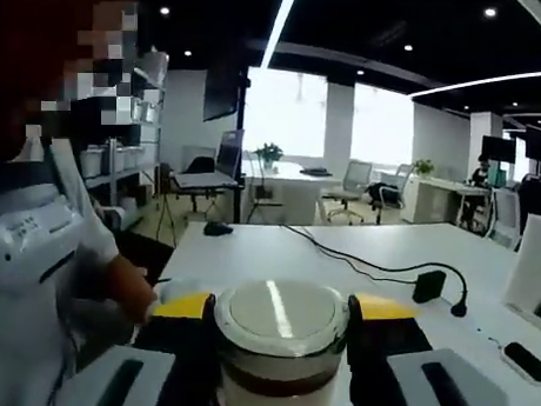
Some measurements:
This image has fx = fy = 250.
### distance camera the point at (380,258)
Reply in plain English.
The depth is 67.0 cm.

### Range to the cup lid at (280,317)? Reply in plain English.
9.1 cm or so.

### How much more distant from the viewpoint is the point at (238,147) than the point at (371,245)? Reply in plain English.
Just about 35.4 cm.

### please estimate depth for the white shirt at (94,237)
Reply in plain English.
The white shirt at (94,237) sits about 36.4 cm away.

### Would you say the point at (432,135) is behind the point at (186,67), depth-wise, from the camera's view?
Yes

